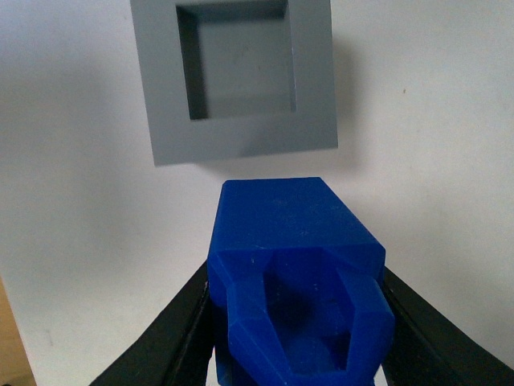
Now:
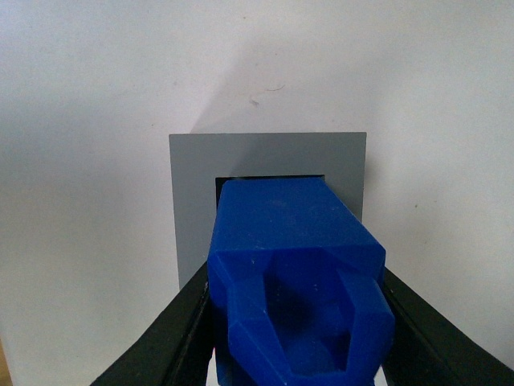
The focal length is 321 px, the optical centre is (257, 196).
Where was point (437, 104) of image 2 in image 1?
out of view
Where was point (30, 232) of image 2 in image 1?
[11, 135]
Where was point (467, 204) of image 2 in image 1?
[458, 90]
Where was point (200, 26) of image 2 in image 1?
out of view
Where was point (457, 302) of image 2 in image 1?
[456, 198]
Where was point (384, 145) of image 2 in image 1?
[363, 29]
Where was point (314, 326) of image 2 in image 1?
on the gripper
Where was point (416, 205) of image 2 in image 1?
[403, 92]
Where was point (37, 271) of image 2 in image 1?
[22, 177]
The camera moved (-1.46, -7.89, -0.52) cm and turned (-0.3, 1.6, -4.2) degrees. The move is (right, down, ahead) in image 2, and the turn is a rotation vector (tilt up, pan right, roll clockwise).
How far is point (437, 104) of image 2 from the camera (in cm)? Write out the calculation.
In image 1: out of view, so can't triangulate
Depth by eye ≈ 23.7 cm
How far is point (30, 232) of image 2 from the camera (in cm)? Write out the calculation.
In image 1: (11, 135)
Lens distortion: small
Without the rotation = (11, 135) rotated by (0.3, -1.6, 4.2) degrees = (2, 113)
Shift in y = 113 − 232 = -119 px
Pixels from centre = 113 − 196 = -83 px
Depth = (focal length × move down − pixels from centre × move ahead) ÷ shift = (321 × (-7.89) − (-83) × (-0.52)) ÷ (-119) = (-2532.69 − 43.16) ÷ (-119) = -2575.85 ÷ (-119) = 21.6 cm
